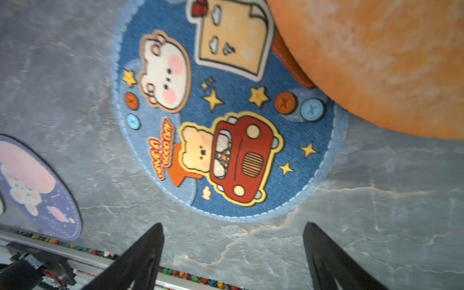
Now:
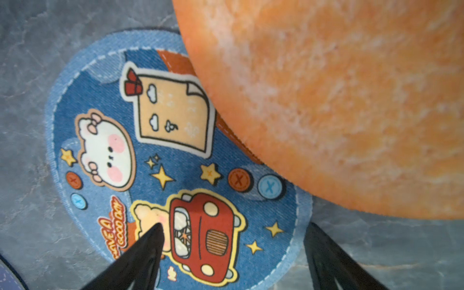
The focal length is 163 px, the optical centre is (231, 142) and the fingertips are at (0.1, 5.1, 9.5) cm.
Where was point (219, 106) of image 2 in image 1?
[279, 22]
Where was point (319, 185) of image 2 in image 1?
[358, 104]
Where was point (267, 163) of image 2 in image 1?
[315, 80]
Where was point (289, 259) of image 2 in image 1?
[315, 182]
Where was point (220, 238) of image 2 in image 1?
[256, 160]
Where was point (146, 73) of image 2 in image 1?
out of view
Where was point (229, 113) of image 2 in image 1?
[288, 30]
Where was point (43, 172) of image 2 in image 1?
[103, 94]
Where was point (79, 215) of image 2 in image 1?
[131, 135]
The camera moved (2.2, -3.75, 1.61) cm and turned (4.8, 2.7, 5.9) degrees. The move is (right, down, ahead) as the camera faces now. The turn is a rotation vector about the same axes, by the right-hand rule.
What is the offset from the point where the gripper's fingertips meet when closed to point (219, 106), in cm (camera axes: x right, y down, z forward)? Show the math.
In image 1: (279, 22)
Lens distortion: small, but non-square pixels can throw off triangulation
Estimated depth ~ 7.7 cm
Right of the camera = (x - centre x) * depth / focal length = (219 - 231) * 7.7 / 163 = -0.6 cm
Down from the camera = (y - centre y) * depth / focal length = (106 - 142) * 7.7 / 163 = -1.7 cm
Offset = (right, down, depth) - fingertips = (-0.6, -1.7, 7.7) - (0.1, 5.1, 9.5) = (-0.7, -6.8, -1.8) cm
Between the fingers? no
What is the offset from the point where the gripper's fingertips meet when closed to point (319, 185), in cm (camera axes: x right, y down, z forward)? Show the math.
In image 1: (358, 104)
Lens distortion: small
Corrected for the turn = (358, 104) rotated by (-4.8, -2.7, -5.9) degrees = (340, 107)
Shift in y = 107 - 185 = -78 px
Pixels from centre = 107 - 142 = -35 px
Depth = (focal length * move down - pixels from centre * move ahead) / shift = (163 * (-3.75) - (-35) * 1.61) / (-78) = (-611.25 - (-56.35)) / (-78) = -554.9 / (-78) = 7.1 cm
Right of the camera = (x - centre x) * depth / focal length = (319 - 231) * 7.1 / 163 = 3.8 cm
Down from the camera = (y - centre y) * depth / focal length = (185 - 142) * 7.1 / 163 = 1.9 cm
Offset = (right, down, depth) - fingertips = (3.8, 1.9, 7.1) - (0.1, 5.1, 9.5) = (3.7, -3.2, -2.4) cm
Between the fingers? no
